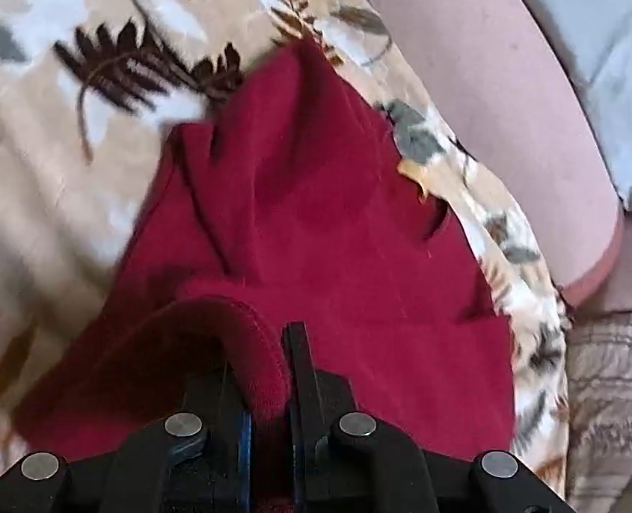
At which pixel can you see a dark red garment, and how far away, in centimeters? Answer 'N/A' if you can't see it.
<330, 224>, 29.9 centimeters
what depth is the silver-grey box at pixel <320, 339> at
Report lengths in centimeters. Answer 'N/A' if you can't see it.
N/A
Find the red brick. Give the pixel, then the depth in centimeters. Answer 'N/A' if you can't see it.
N/A
